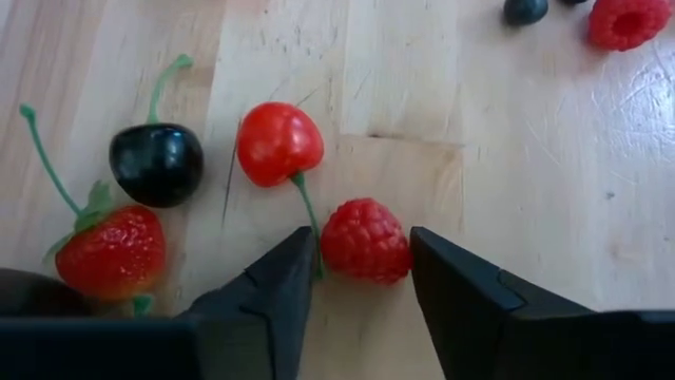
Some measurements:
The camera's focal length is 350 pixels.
Is the green stem at pixel (304, 197) positioned to the left or right of the gripper in this frame? Answer in a sentence. The green stem at pixel (304, 197) lies to the gripper's left.
Would you say the glossy black cherry at pixel (158, 164) is left or right of the gripper? Answer in a sentence. Relative to the gripper, the glossy black cherry at pixel (158, 164) is on the left.
How far is the red bumpy raspberry at pixel (365, 242) from my fingertips, in metres? Answer in a sentence. The distance from the fingertips to the red bumpy raspberry at pixel (365, 242) is 0.013 m.
Please estimate how far the green stem at pixel (304, 197) lies ahead of the gripper tips along its pointing axis. Measure in metres. Answer in a sentence. Measured along the approach axis, the fingertips are short of the green stem at pixel (304, 197) by 0.009 m.
